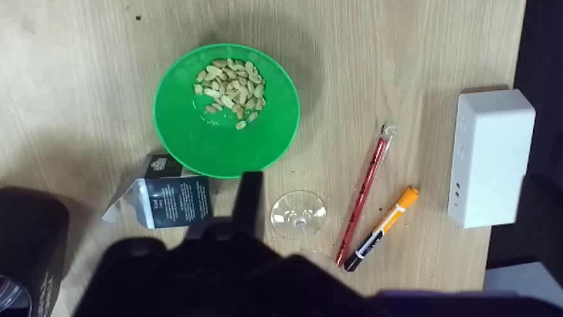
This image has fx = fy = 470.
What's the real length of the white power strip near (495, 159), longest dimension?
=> about 18.4 centimeters
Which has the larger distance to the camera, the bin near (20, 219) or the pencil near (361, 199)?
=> the pencil
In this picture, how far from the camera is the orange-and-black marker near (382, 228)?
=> about 68.0 centimeters
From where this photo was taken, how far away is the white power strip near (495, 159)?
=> about 58.9 centimeters
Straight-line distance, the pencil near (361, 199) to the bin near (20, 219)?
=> about 41.8 centimeters
